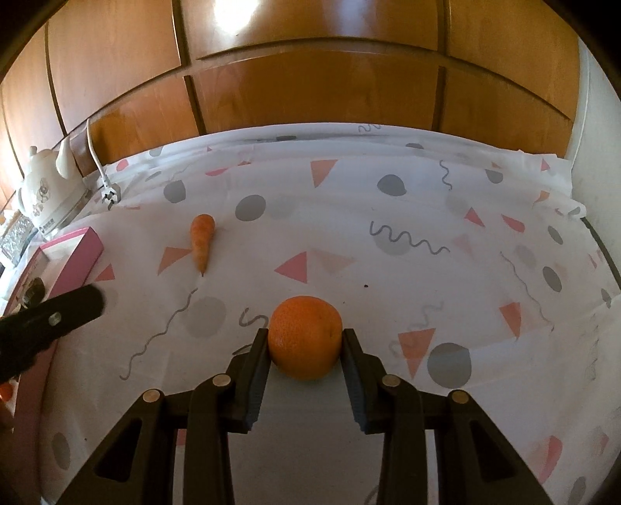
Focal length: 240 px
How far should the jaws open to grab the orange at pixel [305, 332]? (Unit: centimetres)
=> 3.3 cm
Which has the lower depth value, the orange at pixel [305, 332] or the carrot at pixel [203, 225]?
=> the orange
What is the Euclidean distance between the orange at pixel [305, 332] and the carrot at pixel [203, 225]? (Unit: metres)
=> 0.136 m
